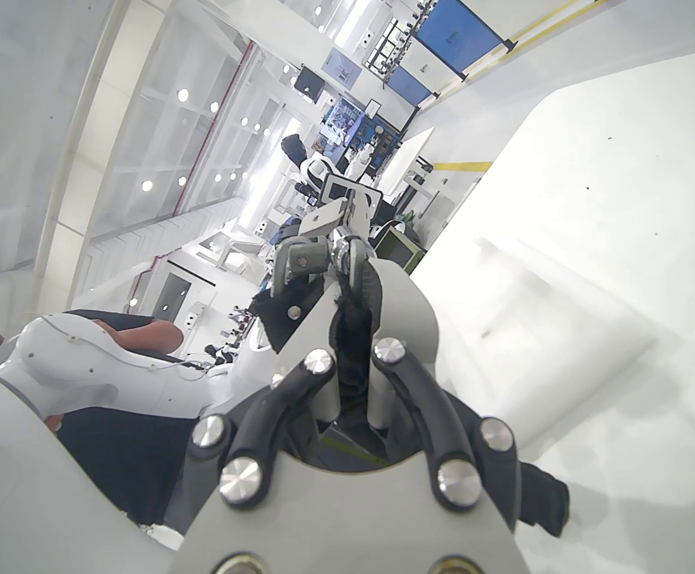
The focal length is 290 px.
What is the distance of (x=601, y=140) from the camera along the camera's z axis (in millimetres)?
346

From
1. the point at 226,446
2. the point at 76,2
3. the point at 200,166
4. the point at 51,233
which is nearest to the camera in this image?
the point at 226,446

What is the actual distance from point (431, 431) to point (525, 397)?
0.218 metres

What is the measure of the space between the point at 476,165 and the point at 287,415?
289.3 centimetres

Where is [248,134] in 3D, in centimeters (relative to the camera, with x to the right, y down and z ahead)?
(-210.6, -323.3, 609.4)

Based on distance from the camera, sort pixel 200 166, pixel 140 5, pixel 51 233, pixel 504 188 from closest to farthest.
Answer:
pixel 504 188 → pixel 140 5 → pixel 51 233 → pixel 200 166

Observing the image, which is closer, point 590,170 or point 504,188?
point 590,170

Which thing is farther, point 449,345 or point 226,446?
point 449,345

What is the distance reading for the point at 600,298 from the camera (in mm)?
218

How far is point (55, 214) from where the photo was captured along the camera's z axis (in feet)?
12.200

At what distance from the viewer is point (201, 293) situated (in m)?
5.967

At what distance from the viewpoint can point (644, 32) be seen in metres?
1.430

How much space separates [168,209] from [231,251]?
1492 millimetres

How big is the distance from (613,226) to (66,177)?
5324 mm

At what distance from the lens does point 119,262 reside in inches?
197.33

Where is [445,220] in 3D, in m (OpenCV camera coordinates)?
(0.848, -0.565, 2.456)

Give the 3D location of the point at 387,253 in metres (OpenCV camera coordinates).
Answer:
(0.142, -0.117, 1.013)

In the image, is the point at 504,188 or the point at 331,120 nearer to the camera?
the point at 504,188

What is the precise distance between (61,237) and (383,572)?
18.138 feet

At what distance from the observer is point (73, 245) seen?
389.0 cm

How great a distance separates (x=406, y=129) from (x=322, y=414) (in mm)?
6307

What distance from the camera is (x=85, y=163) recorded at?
3572mm

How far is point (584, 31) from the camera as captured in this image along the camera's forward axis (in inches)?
80.11
